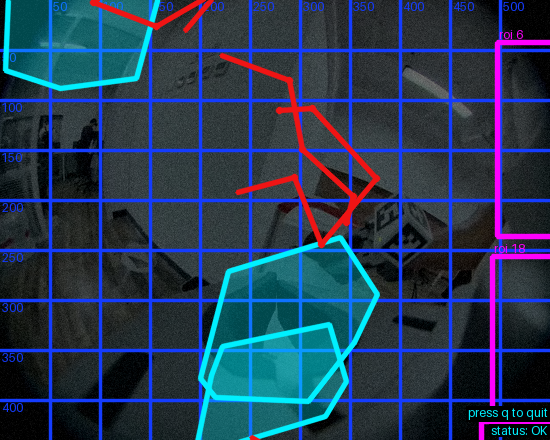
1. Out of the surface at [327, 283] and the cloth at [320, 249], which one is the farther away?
The surface at [327, 283].
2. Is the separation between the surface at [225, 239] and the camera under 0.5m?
No.
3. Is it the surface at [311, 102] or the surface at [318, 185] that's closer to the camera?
The surface at [311, 102].
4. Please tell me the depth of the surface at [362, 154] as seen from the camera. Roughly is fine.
2.2m.
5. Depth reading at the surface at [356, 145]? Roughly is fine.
2.2m.
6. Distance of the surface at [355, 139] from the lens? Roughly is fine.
2.1m.
